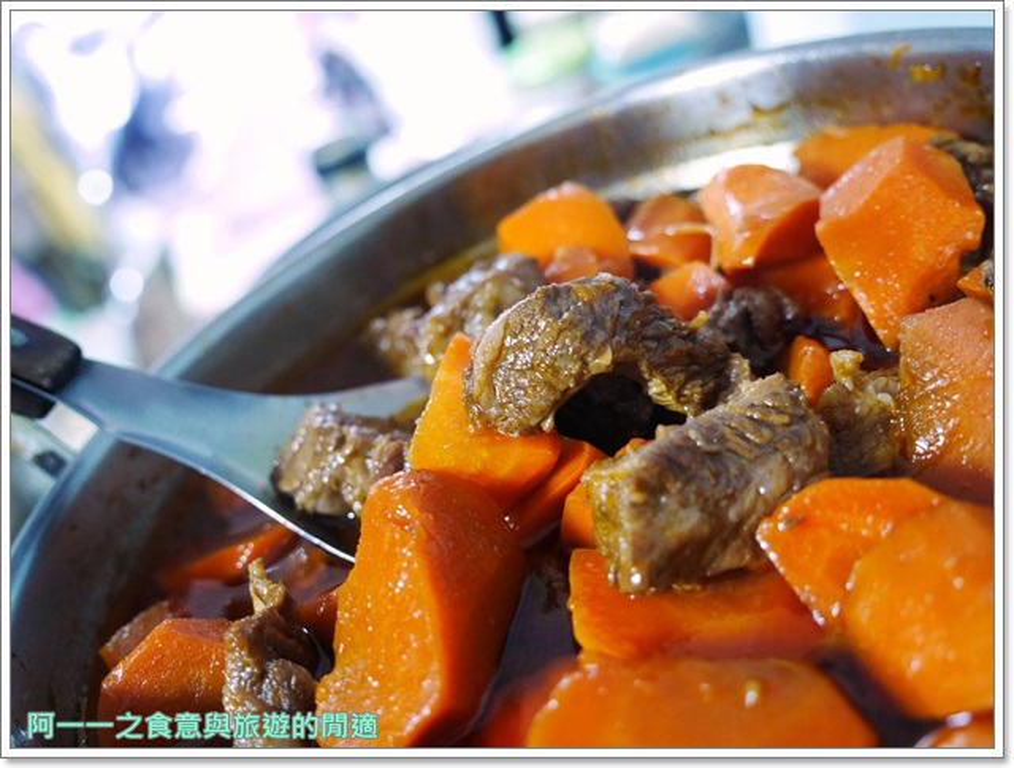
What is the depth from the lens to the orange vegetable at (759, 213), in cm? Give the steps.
Edge pixels: (696, 196), (821, 196)
Real span parallel to the image plane ≈ 3.3 cm
Span in the image = 821 - 696 = 125 px
Focal length ≈ 1120 px
Distance from the camera = focal length × real span / span in the image = 1120 × 3.3 / 125 = 29.6 cm
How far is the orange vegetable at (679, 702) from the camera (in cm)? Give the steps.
Edge pixels: (527, 731), (873, 731)
Real span parallel to the image plane ≈ 6.4 cm
Span in the image = 873 - 527 = 346 px
Distance from the camera = focal length × real span / span in the image = 1120 × 6.4 / 346 = 20.7 cm
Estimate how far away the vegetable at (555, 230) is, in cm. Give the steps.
Edge pixels: (496, 233), (624, 228)
Real span parallel to the image plane ≈ 3.5 cm
Span in the image = √((624 - 496)² + (233 - 228)²) = 128 px
Distance from the camera = focal length × real span / span in the image = 1120 × 3.5 / 128 = 30.6 cm
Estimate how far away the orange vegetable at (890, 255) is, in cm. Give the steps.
Edge pixels: (841, 282), (962, 171)
Real span parallel to the image plane ≈ 4.2 cm
Span in the image = √((962 - 841)² + (282 - 171)²) = 164 px
Distance from the camera = focal length × real span / span in the image = 1120 × 4.2 / 164 = 28.7 cm
